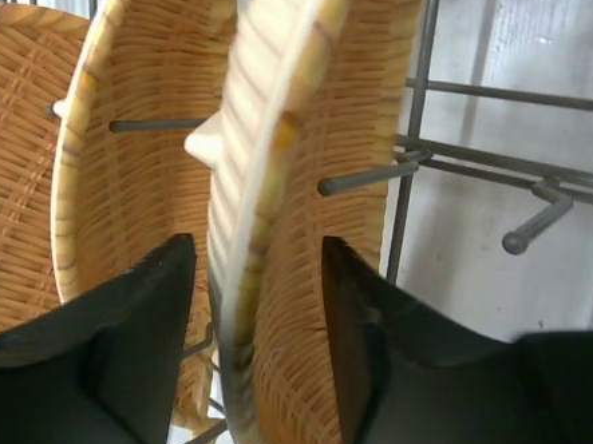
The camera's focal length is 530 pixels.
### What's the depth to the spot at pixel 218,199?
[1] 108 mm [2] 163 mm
1

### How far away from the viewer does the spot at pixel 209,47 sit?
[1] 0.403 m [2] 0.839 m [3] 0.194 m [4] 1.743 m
3

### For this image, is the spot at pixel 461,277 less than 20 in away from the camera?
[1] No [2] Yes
2

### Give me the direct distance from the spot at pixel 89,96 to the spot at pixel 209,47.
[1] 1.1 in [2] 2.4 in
2

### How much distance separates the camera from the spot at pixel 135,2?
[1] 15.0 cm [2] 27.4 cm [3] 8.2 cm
1

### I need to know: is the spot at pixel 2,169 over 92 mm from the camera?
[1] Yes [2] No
1

